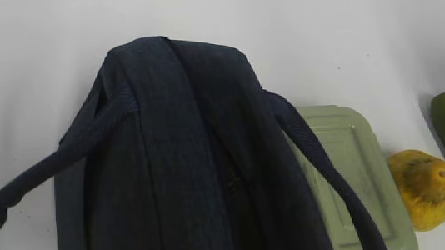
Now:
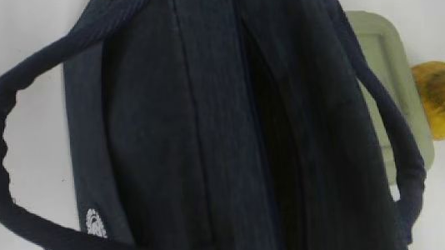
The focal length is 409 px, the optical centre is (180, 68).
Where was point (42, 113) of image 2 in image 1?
[33, 220]
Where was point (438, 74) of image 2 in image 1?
[413, 163]
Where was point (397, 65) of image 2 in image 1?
[372, 157]
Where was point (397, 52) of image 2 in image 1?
[370, 144]
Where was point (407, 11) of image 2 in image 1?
[383, 100]
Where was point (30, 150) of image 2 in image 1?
out of view
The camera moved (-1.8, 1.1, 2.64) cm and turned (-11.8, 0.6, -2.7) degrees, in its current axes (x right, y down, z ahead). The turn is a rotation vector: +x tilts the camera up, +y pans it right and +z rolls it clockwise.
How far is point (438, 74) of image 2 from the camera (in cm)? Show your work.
Match in image 1: (413, 163)
Lens distortion: small
Corrected for the turn = (413, 163) rotated by (11.8, -0.6, 2.7) degrees = (398, 87)
Shift in x = 398 - 438 = -40 px
Pixels from centre = 398 - 180 = 218 px
Depth = (focal length · move right - pixels from centre · move ahead) / shift = (409 · (-1.8) - 218 · 2.64) / (-40) = (-736.2 - 575.52) / (-40) = -1311.72 / (-40) = 32.8 cm
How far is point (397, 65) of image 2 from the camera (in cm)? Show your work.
Match in image 1: (372, 157)
Lens distortion: small
Corrected for the turn = (372, 157) rotated by (11.8, -0.6, 2.7) degrees = (360, 80)
Shift in x = 360 - 397 = -37 px
Pixels from centre = 360 - 180 = 180 px
Depth = (focal length · move right - pixels from centre · move ahead) / shift = (409 · (-1.8) - 180 · 2.64) / (-37) = (-736.2 - 475.2) / (-37) = -1211.4 / (-37) = 32.7 cm
